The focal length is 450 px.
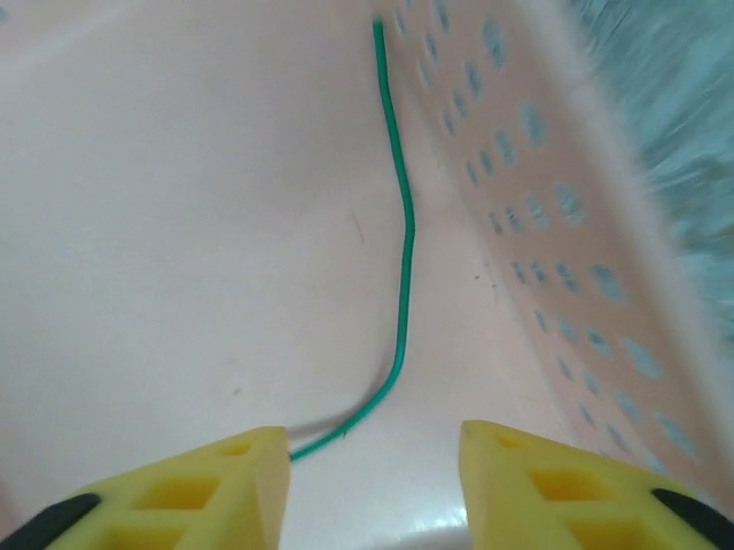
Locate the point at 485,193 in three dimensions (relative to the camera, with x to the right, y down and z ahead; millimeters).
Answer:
(31, -22, 117)

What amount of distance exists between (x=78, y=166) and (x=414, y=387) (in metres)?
0.135

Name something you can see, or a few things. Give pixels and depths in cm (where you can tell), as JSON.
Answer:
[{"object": "green cable", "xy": [406, 254]}, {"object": "pink basket", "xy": [539, 172], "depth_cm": 8.2}]

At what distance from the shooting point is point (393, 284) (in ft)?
0.479

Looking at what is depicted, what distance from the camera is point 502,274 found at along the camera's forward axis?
5.39 inches

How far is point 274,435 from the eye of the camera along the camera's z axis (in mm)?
85

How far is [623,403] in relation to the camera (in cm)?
9.4

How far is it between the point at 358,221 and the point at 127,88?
0.290 ft

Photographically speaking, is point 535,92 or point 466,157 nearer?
point 535,92

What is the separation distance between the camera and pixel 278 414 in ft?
0.498

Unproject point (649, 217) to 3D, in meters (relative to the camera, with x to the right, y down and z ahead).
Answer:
(0.091, -0.019, 0.143)

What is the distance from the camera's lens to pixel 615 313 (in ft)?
0.258

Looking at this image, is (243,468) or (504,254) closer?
(243,468)

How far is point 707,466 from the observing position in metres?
0.072

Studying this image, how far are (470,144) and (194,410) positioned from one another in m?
0.124

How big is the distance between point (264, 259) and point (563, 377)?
0.324ft

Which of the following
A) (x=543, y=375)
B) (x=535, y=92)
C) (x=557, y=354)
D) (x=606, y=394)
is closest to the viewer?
(x=535, y=92)

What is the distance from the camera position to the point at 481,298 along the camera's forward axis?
0.474 ft
